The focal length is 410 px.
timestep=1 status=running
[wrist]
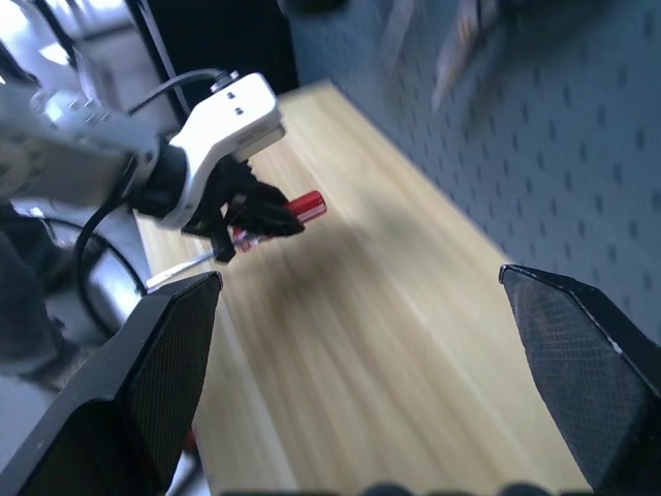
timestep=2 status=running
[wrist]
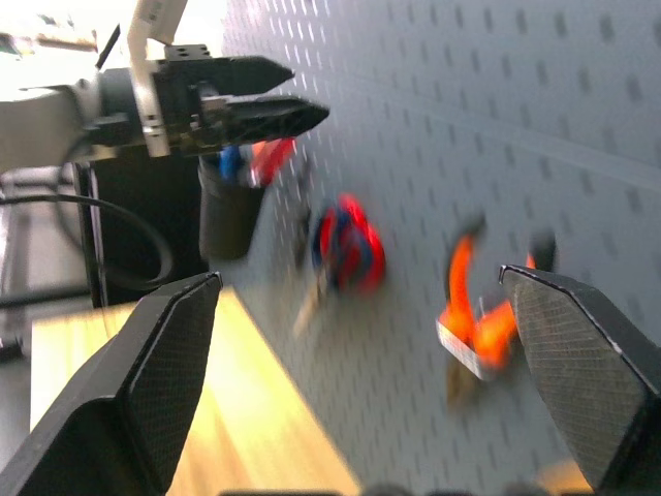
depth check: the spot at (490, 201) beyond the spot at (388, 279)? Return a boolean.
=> False
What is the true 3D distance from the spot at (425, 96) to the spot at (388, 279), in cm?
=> 14.5 cm.
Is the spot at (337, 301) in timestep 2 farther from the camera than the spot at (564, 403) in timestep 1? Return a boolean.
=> True
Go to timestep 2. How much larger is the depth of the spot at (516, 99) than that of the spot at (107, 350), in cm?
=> 16.2 cm.
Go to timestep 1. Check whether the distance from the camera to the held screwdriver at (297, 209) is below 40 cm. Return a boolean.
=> True
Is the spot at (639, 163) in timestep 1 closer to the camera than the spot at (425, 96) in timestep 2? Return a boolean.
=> True
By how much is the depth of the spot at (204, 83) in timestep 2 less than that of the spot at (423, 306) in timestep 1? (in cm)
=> 6.1 cm.
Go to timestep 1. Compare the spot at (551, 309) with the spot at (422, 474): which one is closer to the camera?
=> The spot at (551, 309).
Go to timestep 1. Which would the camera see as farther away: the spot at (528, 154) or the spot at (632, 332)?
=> The spot at (528, 154).
